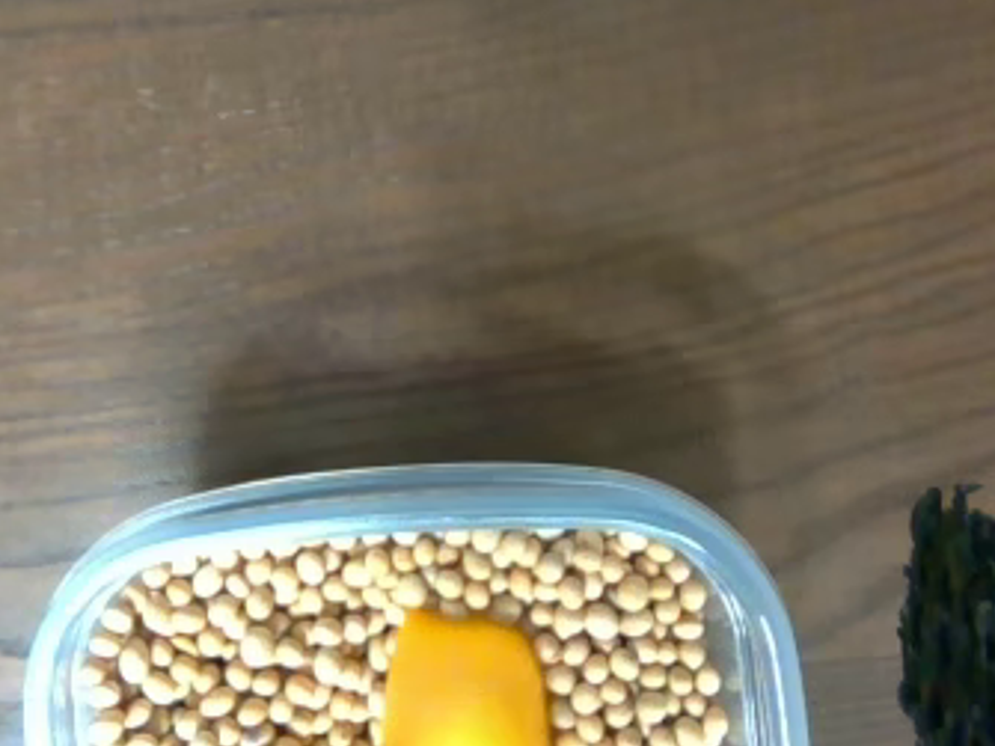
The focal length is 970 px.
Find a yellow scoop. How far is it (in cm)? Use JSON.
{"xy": [467, 720], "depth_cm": 19.1}
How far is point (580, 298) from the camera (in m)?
0.264
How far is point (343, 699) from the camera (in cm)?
21.8
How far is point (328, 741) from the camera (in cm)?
21.7
